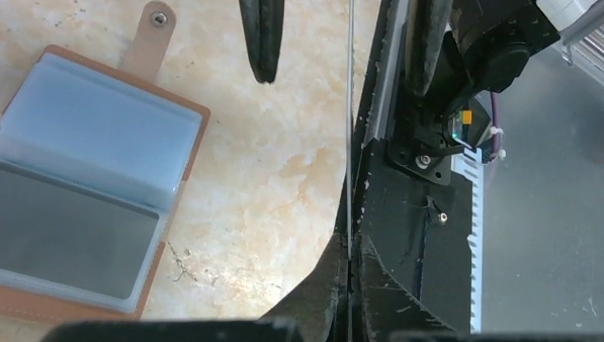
From the camera's point of view, which is nearer: the surface at (327, 258) or the surface at (416, 243)? Answer in a sentence. In the depth comparison of the surface at (327, 258) and the surface at (416, 243), the closer one is the surface at (327, 258).
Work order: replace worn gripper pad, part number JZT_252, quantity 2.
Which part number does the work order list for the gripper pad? Part number JZT_252
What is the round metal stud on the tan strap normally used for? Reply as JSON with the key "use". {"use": "fastening the strap closed"}
Which is the closer of the two, the surface at (296, 248) or the point near (350, 99)? Answer in a sentence. From the camera's viewpoint, the closer of the surface at (296, 248) and the point near (350, 99) is the surface at (296, 248).
How far is the surface at (364, 102) from me, looking through this camera? Give it in centimeters. Answer in a sentence. Relative to the camera, the surface at (364, 102) sits at a depth of 40.1 centimetres.
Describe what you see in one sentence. Dark gripper fingers are above a cream, marble-patterned surface holding a tan-edged item with pale blue and grey sections, with black mechanical equipment and a grey floor on the right.
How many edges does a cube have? A cube has 12 edges.
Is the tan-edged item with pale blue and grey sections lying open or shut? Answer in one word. Open
